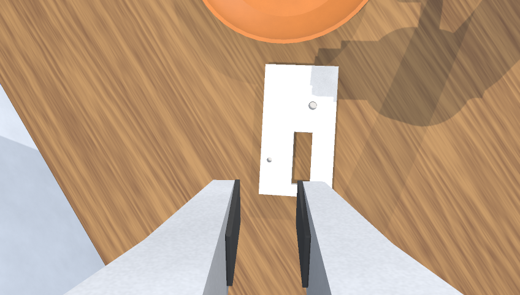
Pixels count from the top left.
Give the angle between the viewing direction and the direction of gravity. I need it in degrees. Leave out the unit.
7
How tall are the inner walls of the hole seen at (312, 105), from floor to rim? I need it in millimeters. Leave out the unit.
8
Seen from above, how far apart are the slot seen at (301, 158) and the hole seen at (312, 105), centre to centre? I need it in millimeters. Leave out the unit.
53
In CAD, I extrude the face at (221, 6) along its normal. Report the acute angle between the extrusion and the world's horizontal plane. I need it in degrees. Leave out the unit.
52
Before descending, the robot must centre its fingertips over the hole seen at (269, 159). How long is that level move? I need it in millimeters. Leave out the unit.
27
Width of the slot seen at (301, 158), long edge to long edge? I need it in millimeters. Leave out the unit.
18
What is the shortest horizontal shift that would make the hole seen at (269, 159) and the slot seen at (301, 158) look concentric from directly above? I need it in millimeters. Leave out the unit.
32
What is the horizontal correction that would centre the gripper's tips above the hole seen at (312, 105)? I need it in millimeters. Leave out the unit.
58
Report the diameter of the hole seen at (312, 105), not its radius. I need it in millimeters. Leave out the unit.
8
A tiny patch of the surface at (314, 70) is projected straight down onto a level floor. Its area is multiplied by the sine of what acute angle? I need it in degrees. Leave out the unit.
90
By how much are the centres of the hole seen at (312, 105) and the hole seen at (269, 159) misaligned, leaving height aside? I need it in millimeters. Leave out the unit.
69
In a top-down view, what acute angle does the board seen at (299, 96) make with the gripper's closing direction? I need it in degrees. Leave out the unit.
88
